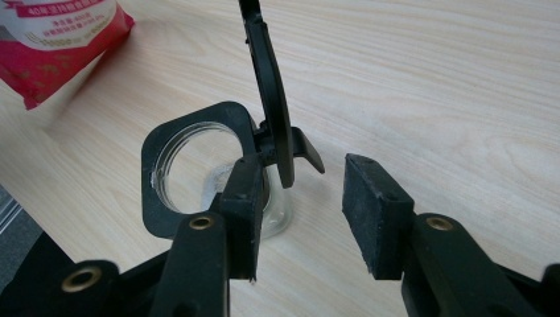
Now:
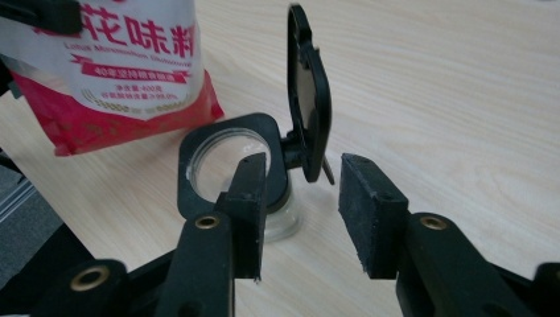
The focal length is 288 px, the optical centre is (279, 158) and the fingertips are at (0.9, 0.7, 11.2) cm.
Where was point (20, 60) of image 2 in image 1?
out of view
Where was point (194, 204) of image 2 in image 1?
[160, 216]
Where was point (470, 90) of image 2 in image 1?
[477, 47]
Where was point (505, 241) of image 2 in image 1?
[521, 221]
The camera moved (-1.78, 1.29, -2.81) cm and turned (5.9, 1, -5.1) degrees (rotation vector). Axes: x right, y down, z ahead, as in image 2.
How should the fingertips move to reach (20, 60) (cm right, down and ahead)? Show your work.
Same point in image 1: out of view, so can't triangulate
Depth by eye ≈ 19.1 cm
Right of the camera ≈ -17.3 cm
Down from the camera ≈ -6.6 cm
Offset = (right, down, depth) - fingertips = (-17.3, -6.6, 19.1) - (0.9, 0.7, 11.2) = (-18.2, -7.3, 7.9) cm
Between the fingers? no
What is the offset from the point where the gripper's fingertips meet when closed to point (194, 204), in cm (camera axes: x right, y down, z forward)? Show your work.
Same point in image 1: (160, 216)
Lens distortion: small
With the camera's turn undone = (160, 216) rotated by (-5.9, -1, 5.1) degrees = (145, 237)
Disparity in x = 145 - 194 = -49 px
Pixels from centre = 145 - 279 = -134 px
Depth = (focal length · move right - pixels from centre · move ahead) / disparity = (288 · (-1.78) - (-134) · (-2.81)) / (-49) = (-512.64 - 376.54) / (-49) = -889.18 / (-49) = 18.1 cm
Right of the camera = (x - centre x) · depth / focal length = (194 - 279) · 18.1 / 288 = -5.3 cm
Down from the camera = (y - centre y) · depth / focal length = (204 - 158) · 18.1 / 288 = 2.9 cm
Offset = (right, down, depth) - fingertips = (-5.3, 2.9, 18.1) - (0.9, 0.7, 11.2) = (-6.2, 2.2, 6.9) cm
Between the fingers? no
